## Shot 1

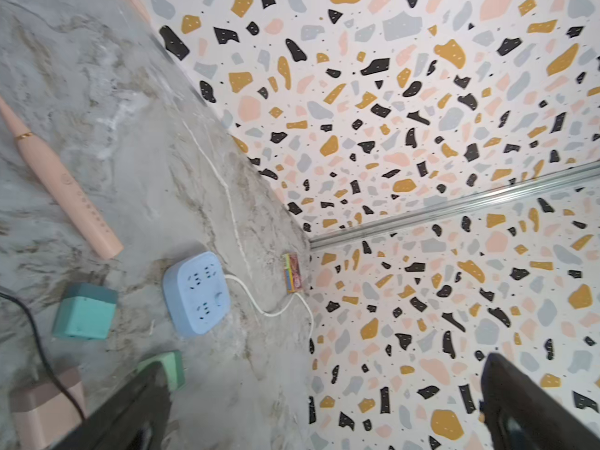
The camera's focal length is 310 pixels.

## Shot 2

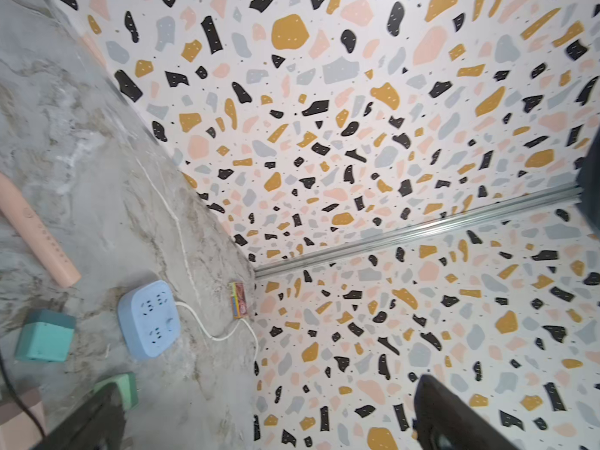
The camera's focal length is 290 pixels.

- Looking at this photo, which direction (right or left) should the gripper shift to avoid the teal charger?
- right
